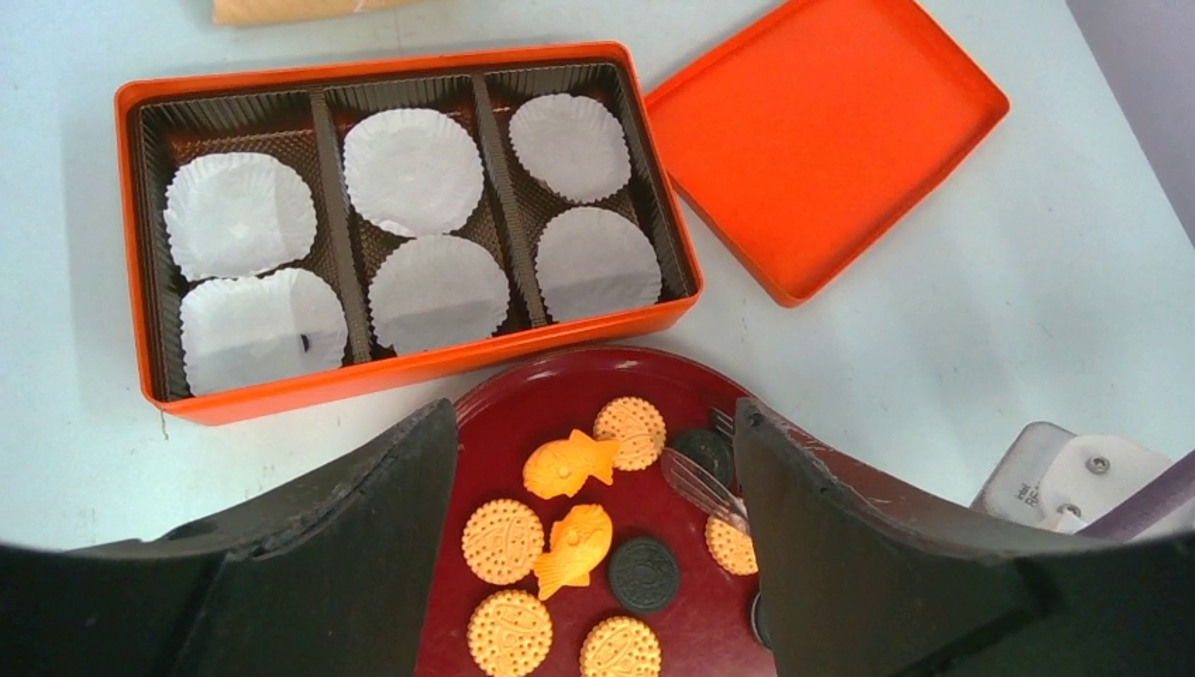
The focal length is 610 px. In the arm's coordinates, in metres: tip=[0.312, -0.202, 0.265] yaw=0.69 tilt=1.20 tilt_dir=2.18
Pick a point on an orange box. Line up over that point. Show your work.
Orange box: pixel (409, 368)
Where the gripper would land: (518, 489)
Error right in the image ≈ -0.067 m
Error up in the image ≈ 0.063 m
Image right, in the arm's axes = (cos(yaw), sin(yaw)) = (cos(0.69), sin(0.69)) = (0.771, 0.637)
Image up, in the arm's axes = (-sin(yaw), cos(yaw)) = (-0.637, 0.771)
Move = error right × image right + error up × image up = -0.067 × (0.771, 0.637) + 0.063 × (-0.637, 0.771) = (-0.092, 0.006) m
Target = tip + move = (0.312, -0.202) + (-0.092, 0.006) = (0.220, -0.196) m
Distance to move = √((-0.092)² + 0.006²) = 0.092 m
Lined up already (within 0.02 m)? 0.092 ≥ 0.02, so no
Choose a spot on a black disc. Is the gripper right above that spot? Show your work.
Black disc: pixel (644, 574)
Where the gripper would land: (518, 489)
Error right in the image ≈ 0.078 m
Error up in the image ≈ -0.050 m
Image right, in the arm's axes = (cos(yaw), sin(yaw)) = (cos(0.69), sin(0.69)) = (0.771, 0.637)
Image up, in the arm's axes = (-sin(yaw), cos(yaw)) = (-0.637, 0.771)
Move = error right × image right + error up × image up = 0.078 × (0.771, 0.637) + (-0.050) × (-0.637, 0.771) = (0.092, 0.011) m
Target = tip + move = (0.312, -0.202) + (0.092, 0.011) = (0.404, -0.191) m
Distance to move = √(0.092² + 0.011²) = 0.093 m
Lined up (within 0.02 m)? 0.093 ≥ 0.02, so no
